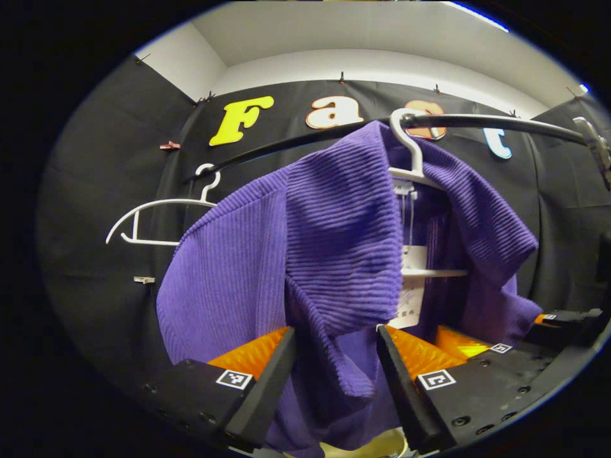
Work out which of the surface at 450,190 and the surface at 404,168 is closer to the camera. Use a full sentence.

Of the surface at 450,190 and the surface at 404,168, the camera is closer to the surface at 450,190.

How much distance separates the camera from the purple ribbed garment seen at 325,242? Use a full sentence.

Judging by eye, the purple ribbed garment seen at 325,242 is 12.3 centimeters from the camera.

Estimate how far from the lens the surface at 247,296 is. Use a full sentence.

Along the camera's viewing axis, the surface at 247,296 is 13.6 centimeters out.

